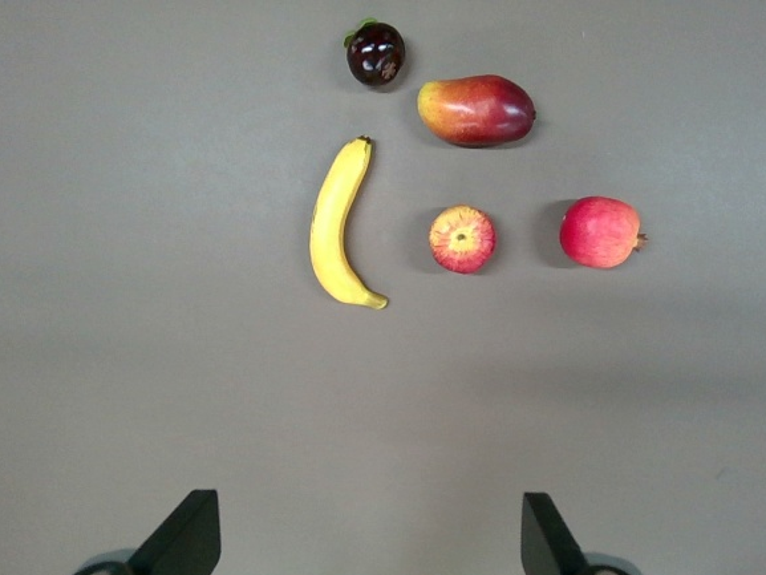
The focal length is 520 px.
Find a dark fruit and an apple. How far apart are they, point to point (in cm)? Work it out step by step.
Dark fruit: at (376, 45), depth ≈ 51.2 cm
Apple: at (461, 235), depth ≈ 52.9 cm
Gap in the image plane ≈ 20.7 cm
Depth gap = 52.9 - 51.2 = 1.7 cm
Straight-line distance = √(gap in the image plane² + depth gap²) = √(20.7² + 1.7²) = 20.8 cm
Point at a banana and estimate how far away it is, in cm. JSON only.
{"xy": [337, 278], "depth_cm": 58.0}
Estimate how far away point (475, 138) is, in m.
0.54
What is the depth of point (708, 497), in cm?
62.9
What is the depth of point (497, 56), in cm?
54.9
